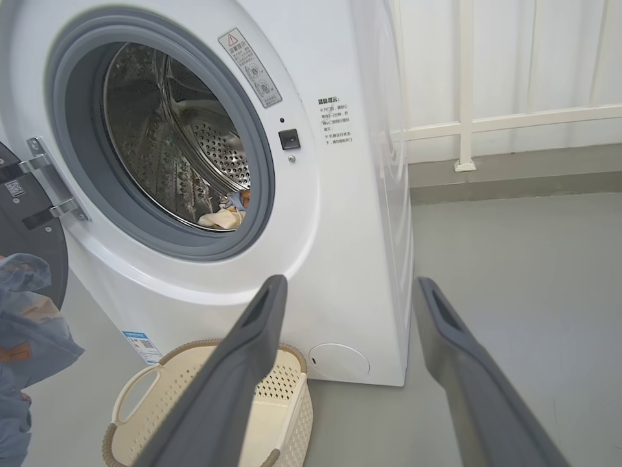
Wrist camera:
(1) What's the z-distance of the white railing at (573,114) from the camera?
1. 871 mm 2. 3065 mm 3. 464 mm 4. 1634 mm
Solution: 1
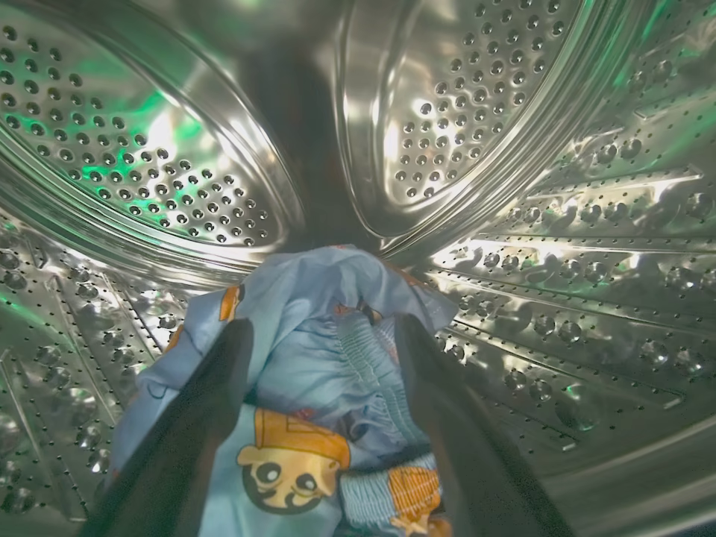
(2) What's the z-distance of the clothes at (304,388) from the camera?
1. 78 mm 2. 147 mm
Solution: 2
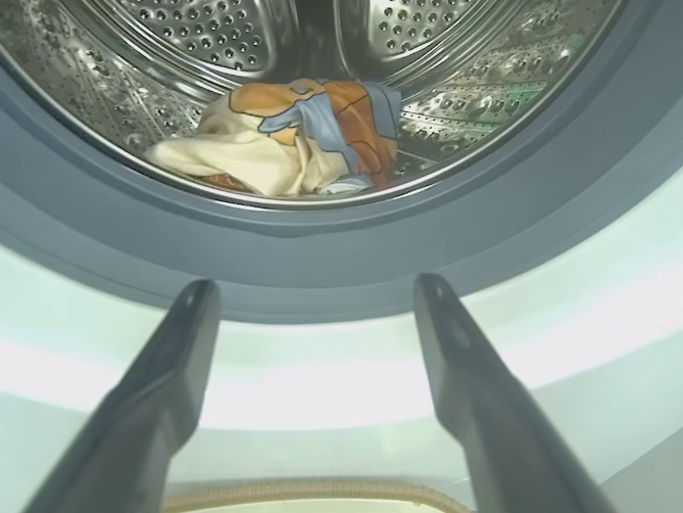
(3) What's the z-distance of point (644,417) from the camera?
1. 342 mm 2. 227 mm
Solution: 1
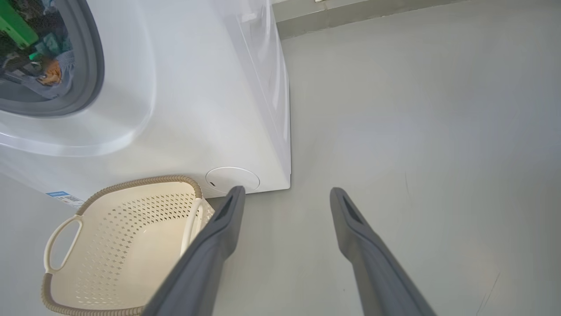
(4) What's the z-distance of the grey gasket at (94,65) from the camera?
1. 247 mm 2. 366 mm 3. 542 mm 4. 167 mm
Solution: 1
